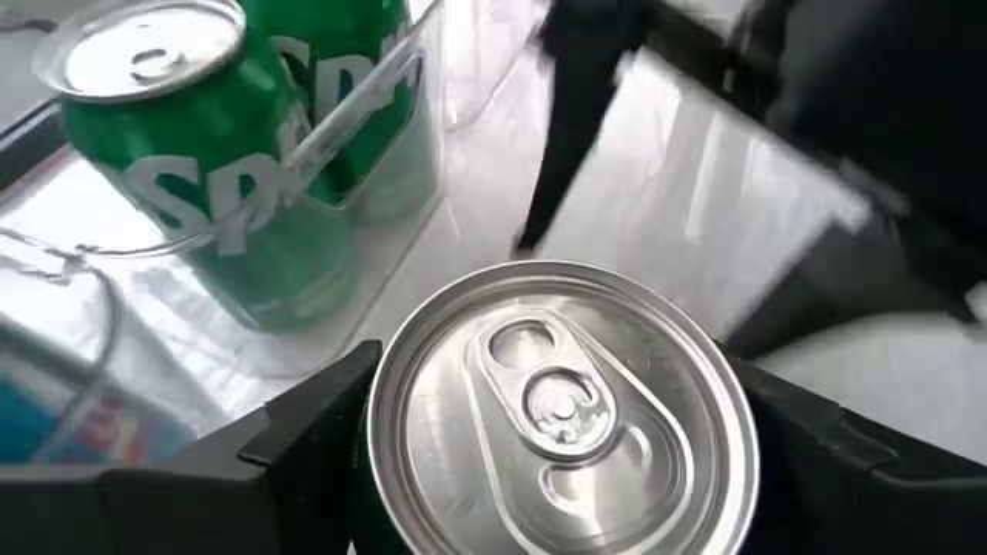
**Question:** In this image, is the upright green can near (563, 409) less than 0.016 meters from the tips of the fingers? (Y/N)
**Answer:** N.

